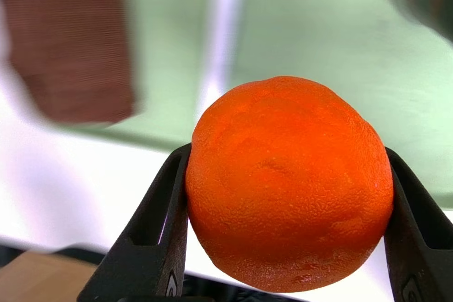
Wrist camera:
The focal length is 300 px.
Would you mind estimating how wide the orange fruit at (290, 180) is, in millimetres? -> 63
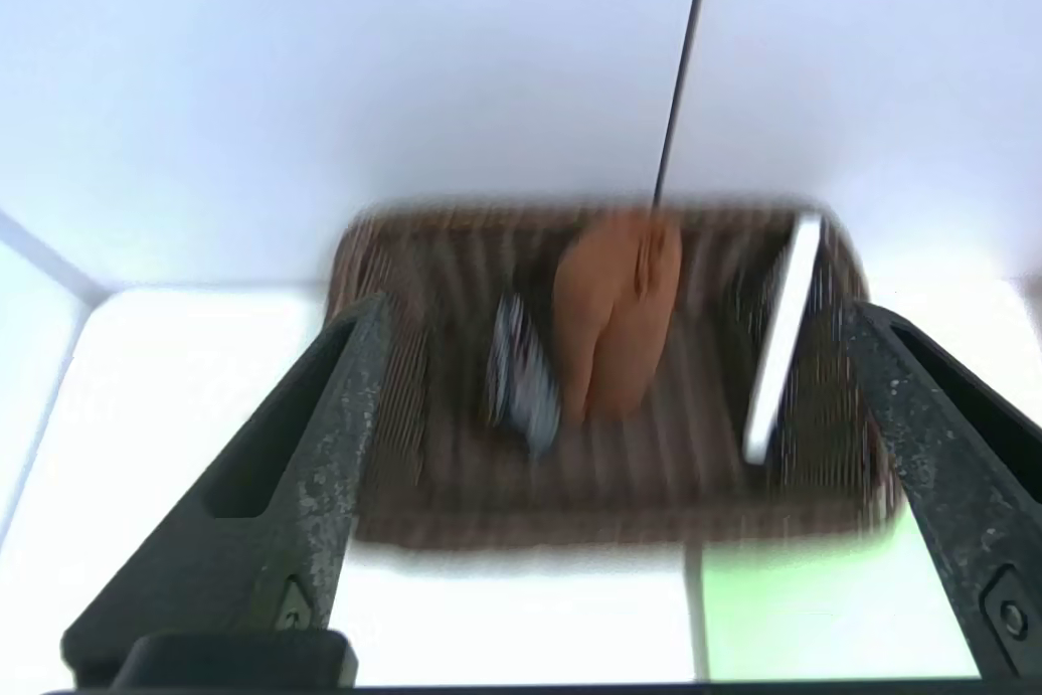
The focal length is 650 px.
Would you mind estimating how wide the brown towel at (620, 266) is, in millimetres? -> 70
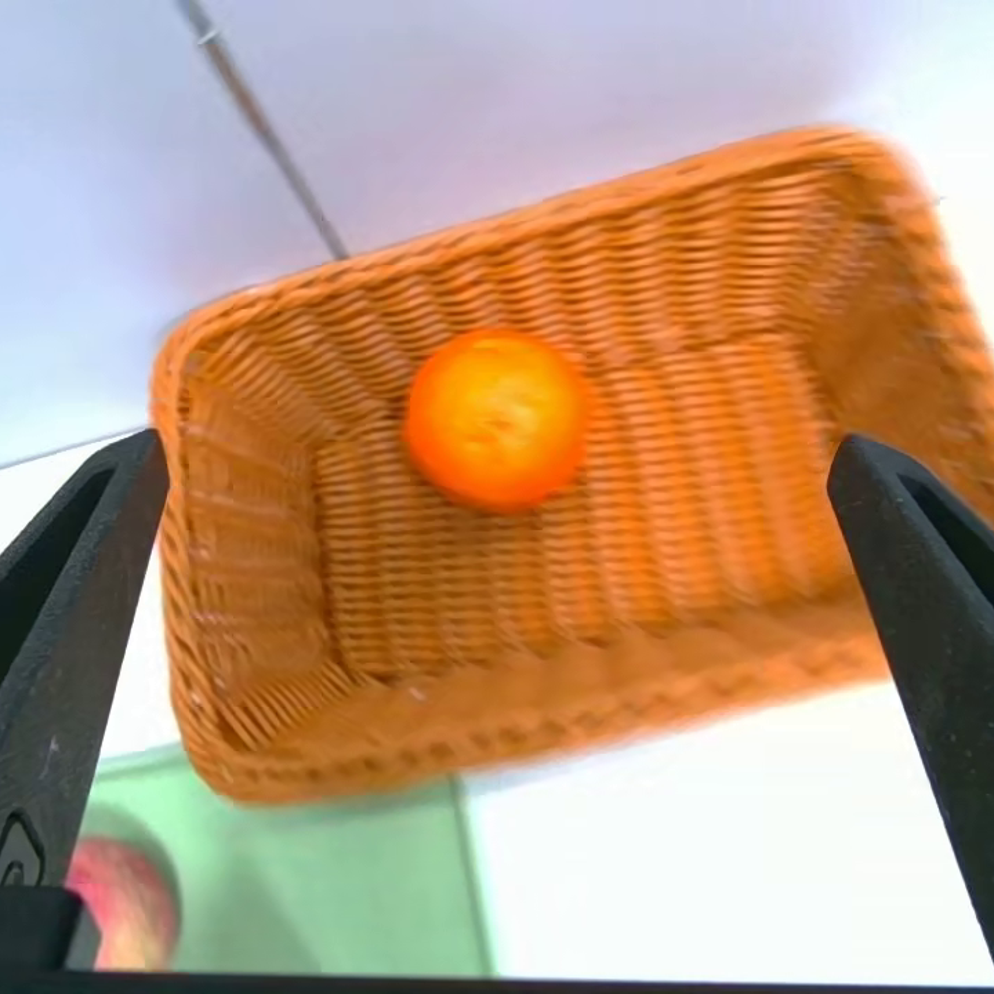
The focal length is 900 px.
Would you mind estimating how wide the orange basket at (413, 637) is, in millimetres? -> 193
